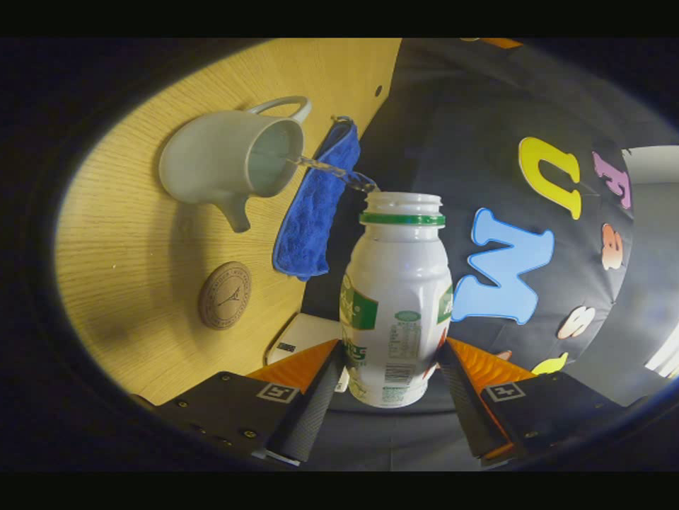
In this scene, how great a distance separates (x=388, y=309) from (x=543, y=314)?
27.89 inches

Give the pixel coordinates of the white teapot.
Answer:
(221,166)

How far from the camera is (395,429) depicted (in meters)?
0.465

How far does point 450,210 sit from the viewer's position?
45.4cm

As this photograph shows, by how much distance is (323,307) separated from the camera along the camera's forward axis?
1.730ft

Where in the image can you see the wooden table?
(136,248)

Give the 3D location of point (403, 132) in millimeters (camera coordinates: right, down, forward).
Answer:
(149, -379, 461)

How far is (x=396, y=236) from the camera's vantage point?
0.308 feet

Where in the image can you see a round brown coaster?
(225, 295)

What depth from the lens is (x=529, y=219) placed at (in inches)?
15.62

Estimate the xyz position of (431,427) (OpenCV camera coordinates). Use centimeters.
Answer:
(30.3, 72.8, 46.6)

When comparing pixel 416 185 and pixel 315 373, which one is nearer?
pixel 315 373

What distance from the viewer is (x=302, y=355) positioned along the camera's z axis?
11.5cm

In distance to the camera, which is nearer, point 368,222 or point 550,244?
point 368,222

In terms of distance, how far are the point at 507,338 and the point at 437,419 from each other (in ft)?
1.430

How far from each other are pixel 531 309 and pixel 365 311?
653 millimetres

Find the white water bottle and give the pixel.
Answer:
(399, 297)

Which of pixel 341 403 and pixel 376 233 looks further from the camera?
pixel 341 403

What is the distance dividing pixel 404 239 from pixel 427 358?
0.255 ft

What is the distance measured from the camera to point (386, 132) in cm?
46.6

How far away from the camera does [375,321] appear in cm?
9.7
